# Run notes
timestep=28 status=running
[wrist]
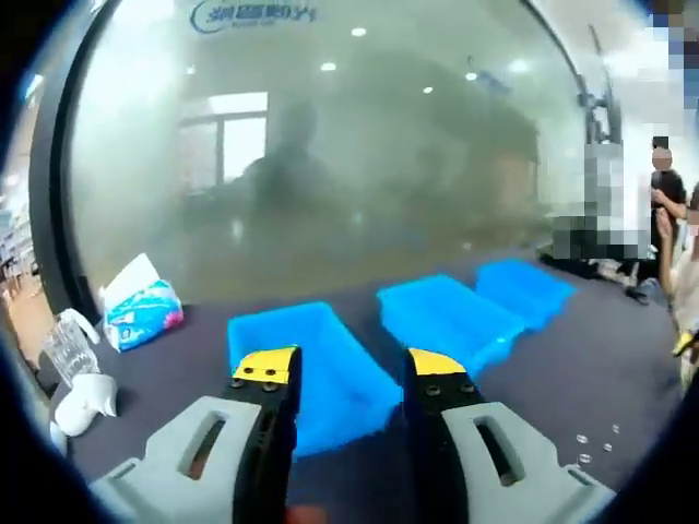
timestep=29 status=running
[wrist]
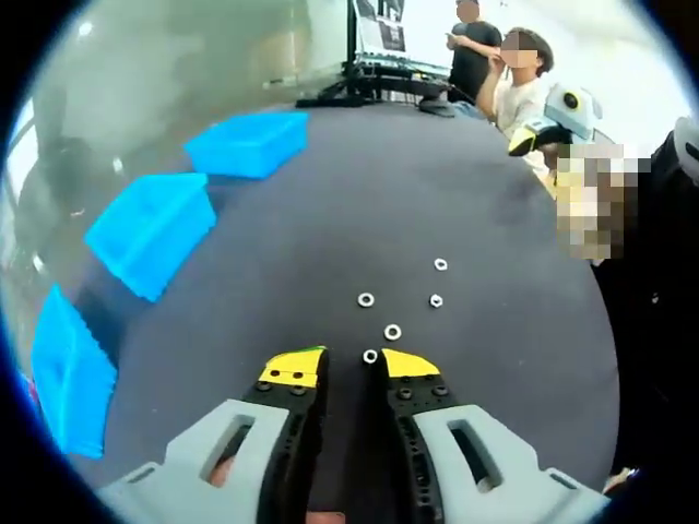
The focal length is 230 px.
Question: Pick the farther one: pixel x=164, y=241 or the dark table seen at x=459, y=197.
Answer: the dark table seen at x=459, y=197

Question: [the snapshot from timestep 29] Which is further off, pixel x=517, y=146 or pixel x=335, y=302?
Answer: pixel x=517, y=146

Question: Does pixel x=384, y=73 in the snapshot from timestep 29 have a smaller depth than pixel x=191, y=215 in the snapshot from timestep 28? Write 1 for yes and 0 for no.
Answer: 0

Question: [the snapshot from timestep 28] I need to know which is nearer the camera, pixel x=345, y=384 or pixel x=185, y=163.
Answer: pixel x=345, y=384

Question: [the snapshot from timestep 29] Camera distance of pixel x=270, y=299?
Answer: 14.8 centimeters

